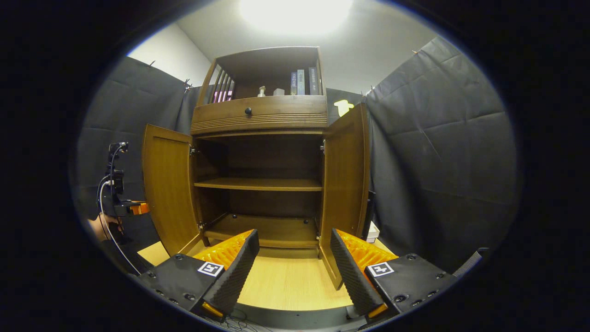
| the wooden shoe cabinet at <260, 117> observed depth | 506 millimetres |
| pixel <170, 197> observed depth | 437 millimetres |
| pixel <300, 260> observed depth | 550 millimetres |
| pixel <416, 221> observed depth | 655 millimetres |
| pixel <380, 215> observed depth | 1006 millimetres |
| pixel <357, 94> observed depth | 1372 millimetres |
